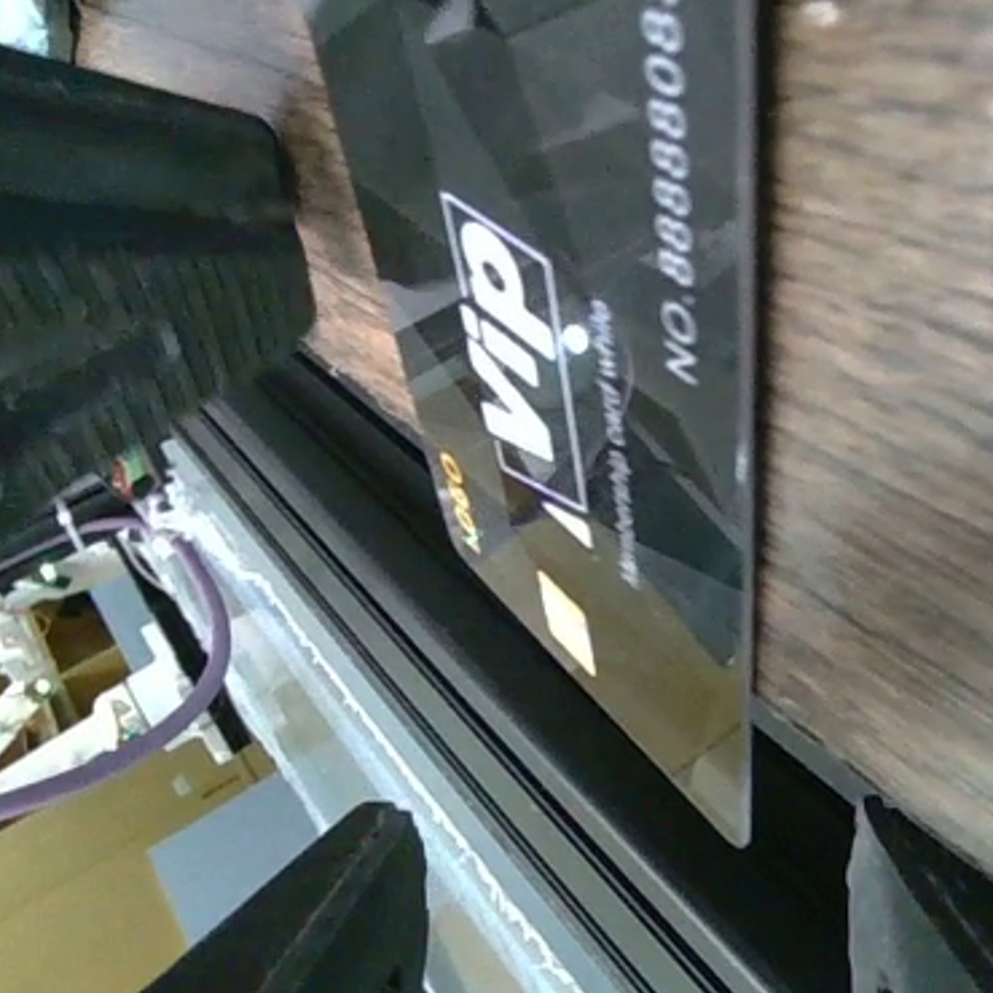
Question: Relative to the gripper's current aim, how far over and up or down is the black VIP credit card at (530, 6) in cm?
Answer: left: 0.7 cm, up: 7.1 cm

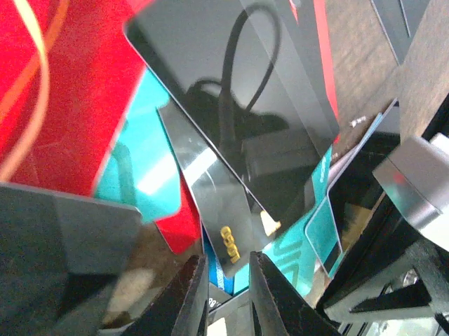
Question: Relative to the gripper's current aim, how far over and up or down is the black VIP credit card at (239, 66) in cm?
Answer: right: 0.3 cm, up: 6.5 cm

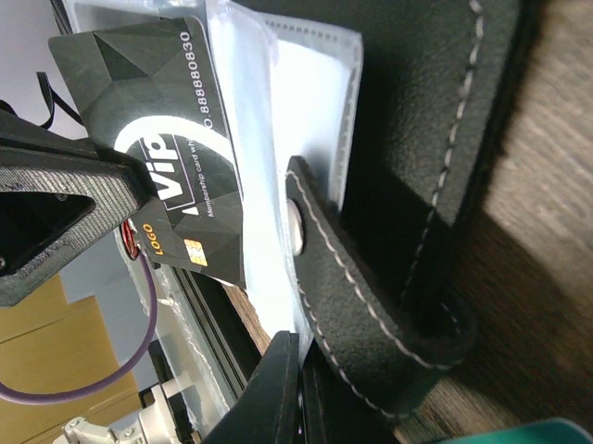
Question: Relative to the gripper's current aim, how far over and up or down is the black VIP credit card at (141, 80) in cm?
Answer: left: 4.5 cm, up: 6.5 cm

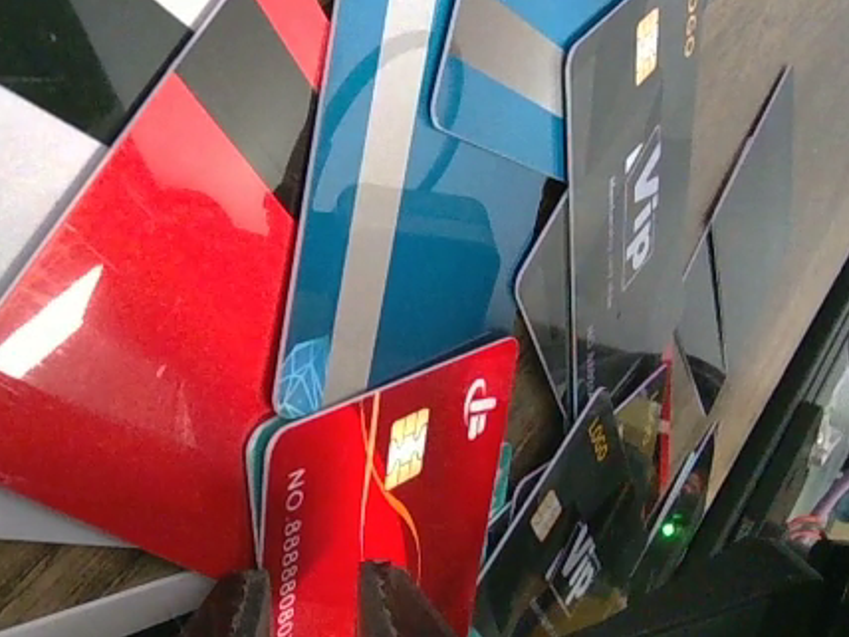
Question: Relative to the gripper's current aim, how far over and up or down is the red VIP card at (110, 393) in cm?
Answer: left: 1.9 cm, up: 3.6 cm

